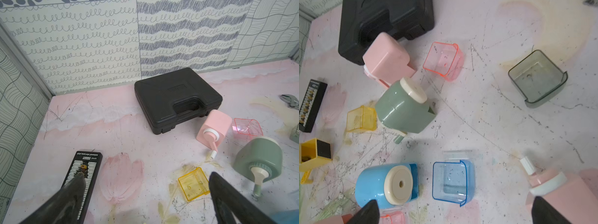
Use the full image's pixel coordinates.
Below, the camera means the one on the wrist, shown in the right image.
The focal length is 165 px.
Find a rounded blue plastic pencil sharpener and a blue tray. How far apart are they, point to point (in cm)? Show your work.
Rounded blue plastic pencil sharpener: pixel (383, 186), depth ≈ 21.7 cm
Blue tray: pixel (453, 182), depth ≈ 26.3 cm
Offset across the image ≈ 9.3 cm
Depth offset = 26.3 - 21.7 = 4.6 cm
Straight-line distance = √(offset across the image² + depth offset²) = √(9.3² + 4.6²) = 10.4 cm
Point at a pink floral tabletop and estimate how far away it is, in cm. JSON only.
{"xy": [500, 128], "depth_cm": 24.7}
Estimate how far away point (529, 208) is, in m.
0.162
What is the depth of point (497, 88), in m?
0.262
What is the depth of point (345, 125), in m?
0.417
